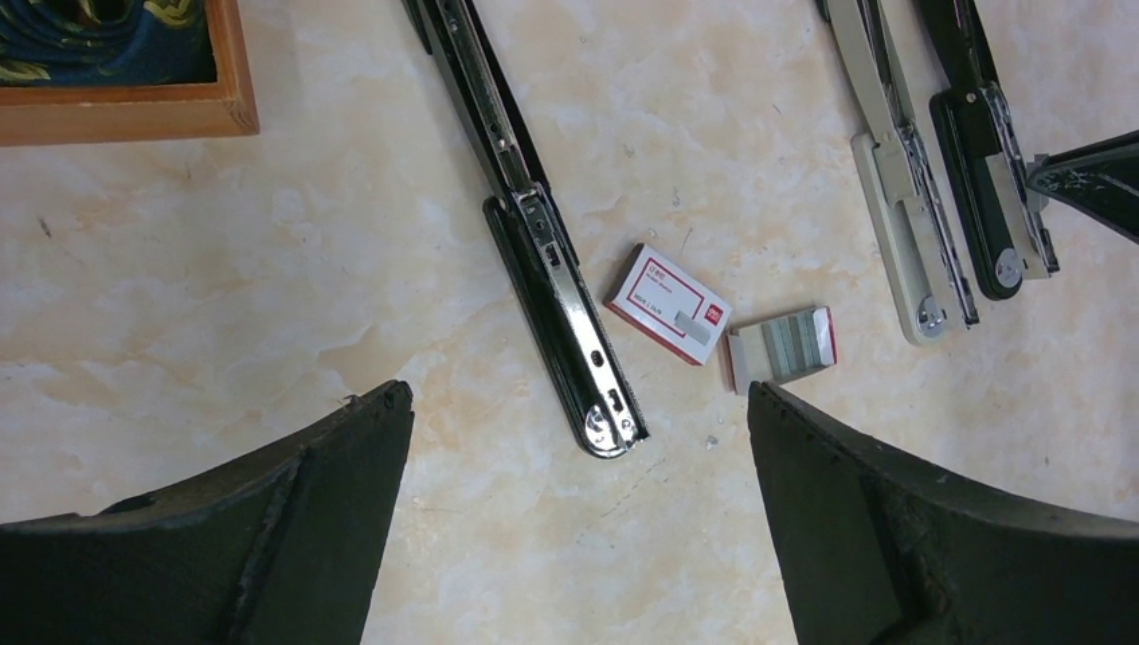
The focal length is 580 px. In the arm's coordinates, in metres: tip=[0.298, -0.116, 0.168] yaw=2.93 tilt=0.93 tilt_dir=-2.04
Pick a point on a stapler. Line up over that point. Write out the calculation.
Stapler: pixel (520, 208)
Spot straight below the gripper: (481, 364)
Offset right in the picture: about 0.013 m
Offset up in the picture: about 0.074 m
Picture right, in the arm's axes = (cos(yaw), sin(yaw)) = (cos(2.93), sin(2.93)) = (-0.978, 0.210)
Picture up, in the arm's axes = (-sin(yaw), cos(yaw)) = (-0.210, -0.978)
Move = offset right * picture right + offset up * picture up = 0.013 * (-0.978, 0.210) + 0.074 * (-0.210, -0.978) = (-0.028, -0.070) m
Goal = tip + move = (0.298, -0.116) + (-0.028, -0.070) = (0.270, -0.186) m
Length of the move = sqrt((-0.028)^2 + (-0.070)^2) = 0.075 m
Already lined up (within 0.02 m)? 0.075 >= 0.02, so no
